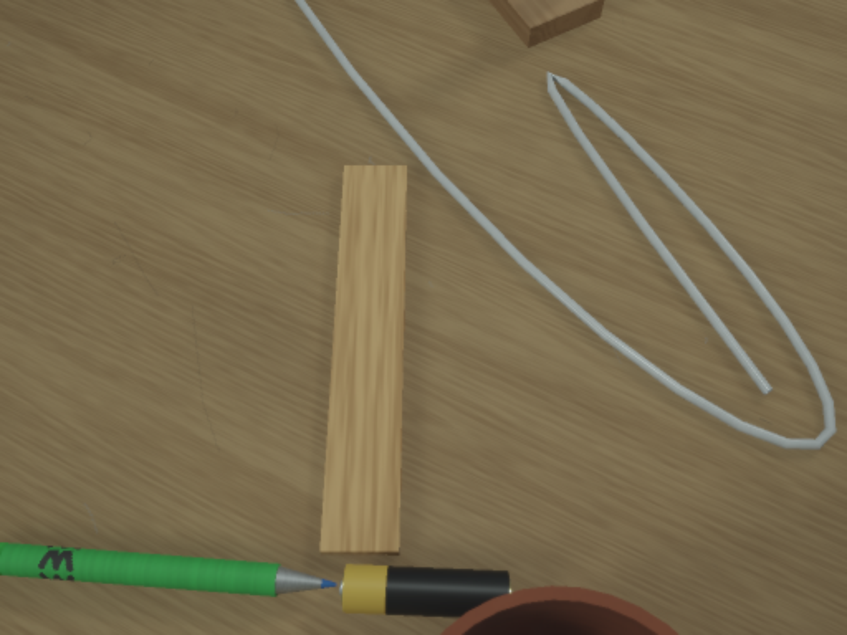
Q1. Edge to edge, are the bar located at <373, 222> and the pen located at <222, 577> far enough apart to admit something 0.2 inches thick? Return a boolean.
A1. True

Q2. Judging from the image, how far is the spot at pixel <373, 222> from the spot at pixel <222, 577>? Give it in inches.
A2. 5.5

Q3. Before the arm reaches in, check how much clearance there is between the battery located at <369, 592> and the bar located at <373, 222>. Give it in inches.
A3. 0.2

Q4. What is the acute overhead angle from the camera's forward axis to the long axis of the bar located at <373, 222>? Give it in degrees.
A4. 1

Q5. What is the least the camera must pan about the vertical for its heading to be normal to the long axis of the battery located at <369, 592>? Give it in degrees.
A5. 2

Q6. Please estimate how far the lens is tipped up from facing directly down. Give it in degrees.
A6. 28

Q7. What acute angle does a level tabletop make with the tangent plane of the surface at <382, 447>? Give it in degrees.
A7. 0

